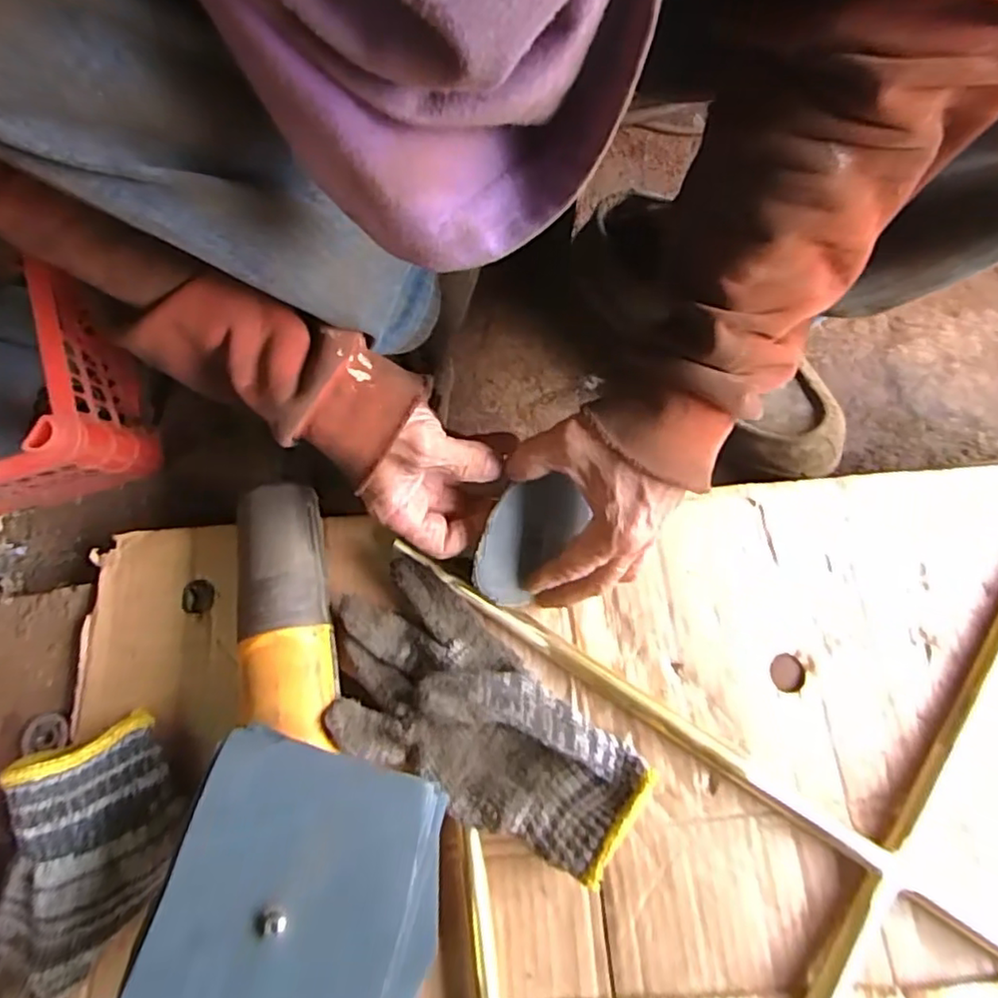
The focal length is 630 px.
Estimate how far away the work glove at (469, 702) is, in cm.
40.1
